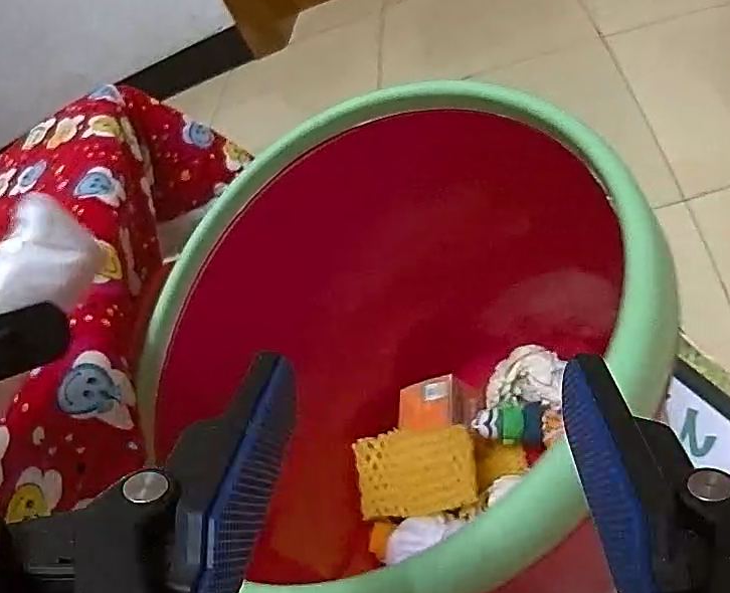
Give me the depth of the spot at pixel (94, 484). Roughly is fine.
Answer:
8 in
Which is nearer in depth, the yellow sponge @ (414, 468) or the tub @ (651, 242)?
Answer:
The tub
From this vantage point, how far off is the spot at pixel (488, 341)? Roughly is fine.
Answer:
16 in
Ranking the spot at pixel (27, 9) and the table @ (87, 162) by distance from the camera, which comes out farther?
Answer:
The spot at pixel (27, 9)
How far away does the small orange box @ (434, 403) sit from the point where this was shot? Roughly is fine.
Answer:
16 in
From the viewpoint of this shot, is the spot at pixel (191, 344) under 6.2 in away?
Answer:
Nope
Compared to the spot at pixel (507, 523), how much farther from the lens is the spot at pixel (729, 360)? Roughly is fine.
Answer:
20 in
